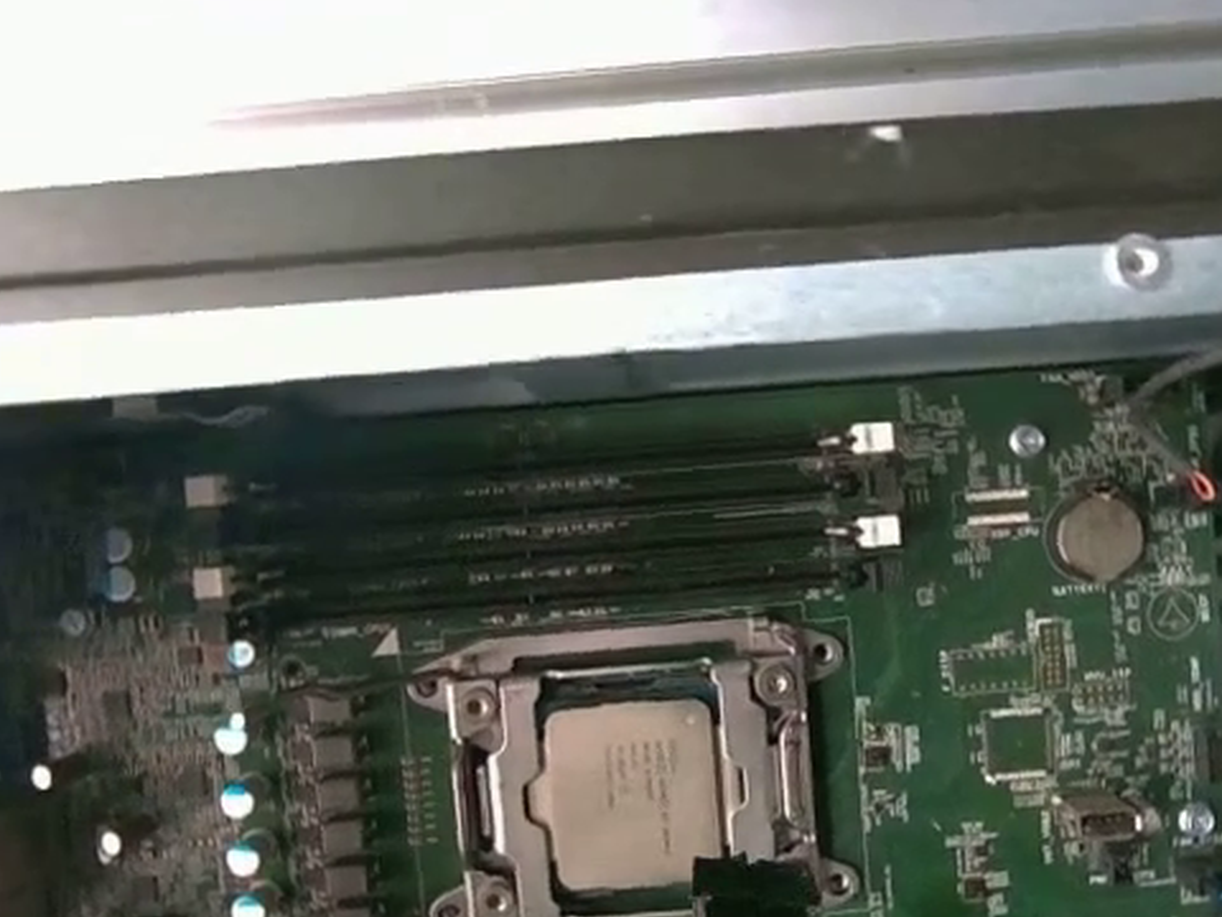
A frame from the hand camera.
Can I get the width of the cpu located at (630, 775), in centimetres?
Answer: Maybe 4.5 centimetres.
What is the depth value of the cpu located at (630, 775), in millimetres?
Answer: Somewhere near 236 millimetres.
